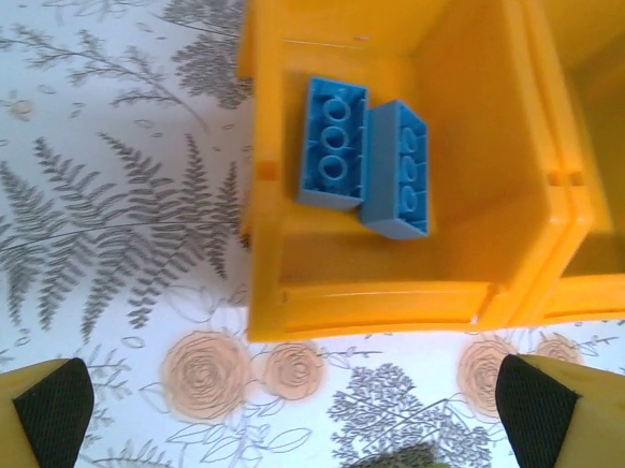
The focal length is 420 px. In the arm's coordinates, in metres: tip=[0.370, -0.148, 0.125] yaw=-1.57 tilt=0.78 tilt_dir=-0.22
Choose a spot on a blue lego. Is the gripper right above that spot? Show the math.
Blue lego: pixel (335, 169)
Going straight down, the gripper lands at: (242, 367)
Gap right in the picture ≈ 0.042 m
Gap up in the picture ≈ 0.094 m
Picture right, in the arm's axes = (cos(yaw), sin(yaw)) = (cos(-1.57), sin(-1.57)) = (0.001, -1.000)
Picture up, in the arm's axes = (-sin(yaw), cos(yaw)) = (1.000, 0.001)
Move = gap right * picture right + gap up * picture up = 0.042 * (0.001, -1.000) + 0.094 * (1.000, 0.001) = (0.094, -0.042) m
New position = tip + move = (0.370, -0.148) + (0.094, -0.042) = (0.464, -0.190) m
Distance to move = sqrt(0.094^2 + (-0.042)^2) = 0.103 m
Lined up (within 0.02 m)? 0.103 >= 0.02, so no
